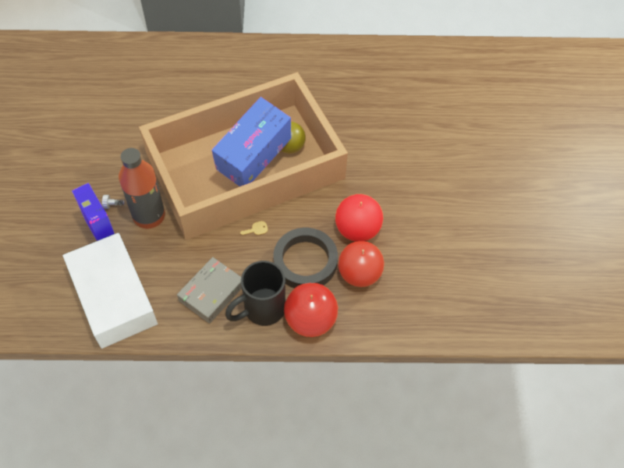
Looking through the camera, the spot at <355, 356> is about 118 cm away.
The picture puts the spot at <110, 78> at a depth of 146 cm.
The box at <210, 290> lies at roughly 121 cm from the camera.
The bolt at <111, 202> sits 130 cm from the camera.
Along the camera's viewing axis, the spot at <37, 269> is 125 cm out.
